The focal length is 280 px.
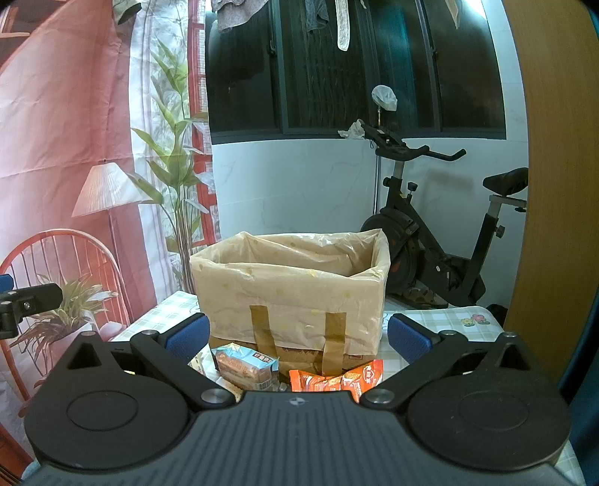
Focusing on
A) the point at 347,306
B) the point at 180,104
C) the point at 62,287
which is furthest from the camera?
the point at 180,104

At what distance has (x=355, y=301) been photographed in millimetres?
348

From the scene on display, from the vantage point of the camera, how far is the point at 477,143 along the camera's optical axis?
114.4 cm

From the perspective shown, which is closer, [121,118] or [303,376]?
[303,376]

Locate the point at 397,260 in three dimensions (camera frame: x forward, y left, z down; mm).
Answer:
(1494, -557, 73)

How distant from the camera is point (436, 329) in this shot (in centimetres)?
54.9

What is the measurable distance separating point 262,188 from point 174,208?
655 millimetres

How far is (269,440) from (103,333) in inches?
30.24

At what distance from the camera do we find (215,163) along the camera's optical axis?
1269mm

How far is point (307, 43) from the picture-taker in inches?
61.25

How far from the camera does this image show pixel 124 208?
2.140 ft

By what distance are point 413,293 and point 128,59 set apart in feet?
5.833

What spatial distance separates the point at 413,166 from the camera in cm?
155.6

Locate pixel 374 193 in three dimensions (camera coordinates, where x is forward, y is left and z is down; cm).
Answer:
(183.6, -52.7, -37.1)

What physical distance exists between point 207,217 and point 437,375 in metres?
1.029

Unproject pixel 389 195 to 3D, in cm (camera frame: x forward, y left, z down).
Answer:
(145.2, -50.5, -28.2)

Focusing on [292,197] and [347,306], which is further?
[292,197]

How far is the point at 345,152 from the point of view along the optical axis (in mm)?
1666

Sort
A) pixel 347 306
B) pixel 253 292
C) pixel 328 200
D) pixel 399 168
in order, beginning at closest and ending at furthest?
pixel 347 306 → pixel 253 292 → pixel 399 168 → pixel 328 200

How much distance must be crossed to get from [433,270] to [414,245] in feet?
0.591

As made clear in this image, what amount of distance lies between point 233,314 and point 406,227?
3.872ft

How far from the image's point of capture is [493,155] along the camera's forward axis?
1.081m
